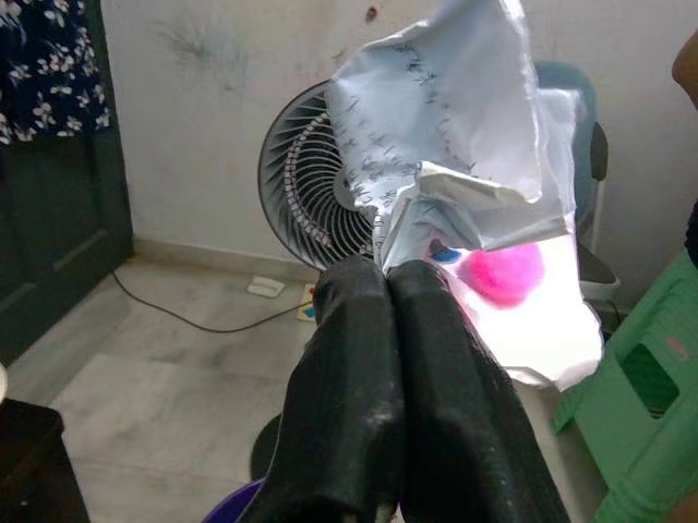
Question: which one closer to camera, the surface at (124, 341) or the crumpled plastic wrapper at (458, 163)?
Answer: The crumpled plastic wrapper at (458, 163).

